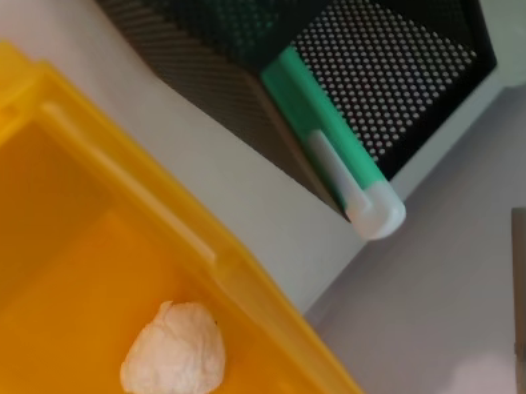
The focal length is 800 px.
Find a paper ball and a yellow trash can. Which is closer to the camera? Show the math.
Paper ball: pixel (172, 354), depth: about 33.1 cm
Yellow trash can: pixel (8, 228), depth: about 28.8 cm
Comparison: 28.8 < 33.1
Closer: yellow trash can
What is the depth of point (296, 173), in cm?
24.4
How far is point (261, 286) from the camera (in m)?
0.210
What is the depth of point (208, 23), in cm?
20.5
